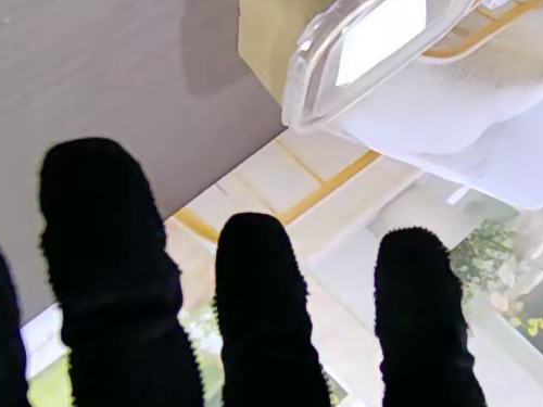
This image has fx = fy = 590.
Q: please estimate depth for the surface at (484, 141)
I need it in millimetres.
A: Maybe 545mm.
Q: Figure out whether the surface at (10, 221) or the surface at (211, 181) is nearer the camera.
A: The surface at (10, 221) is the nearer one.
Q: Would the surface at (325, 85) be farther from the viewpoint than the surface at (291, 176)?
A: no
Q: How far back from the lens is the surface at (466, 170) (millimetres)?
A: That's 527mm.
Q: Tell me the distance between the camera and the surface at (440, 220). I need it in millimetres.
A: Its depth is about 510mm.
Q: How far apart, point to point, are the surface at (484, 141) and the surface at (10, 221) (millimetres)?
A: My estimate is 407mm.
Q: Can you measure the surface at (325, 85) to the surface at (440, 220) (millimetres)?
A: They're about 215mm apart.
